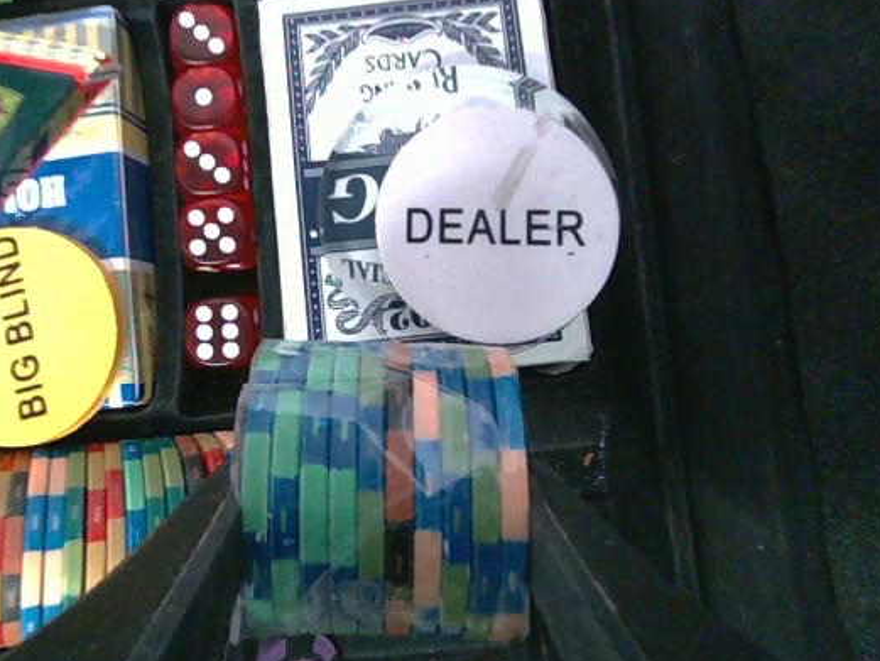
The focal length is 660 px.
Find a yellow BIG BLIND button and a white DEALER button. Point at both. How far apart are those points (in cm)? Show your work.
Yellow BIG BLIND button: at (16, 320), depth ≈ 14.0 cm
White DEALER button: at (497, 215), depth ≈ 12.8 cm
Offset across the image ≈ 10.3 cm
Depth offset = 14.0 - 12.8 = 1.2 cm
Total distance = sqrt(offset across the image^2 + depth offset^2) = sqrt(10.3^2 + 1.2^2) = 10.4 cm
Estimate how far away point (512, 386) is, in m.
0.088
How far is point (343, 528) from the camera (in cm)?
7.8
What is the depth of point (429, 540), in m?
0.078
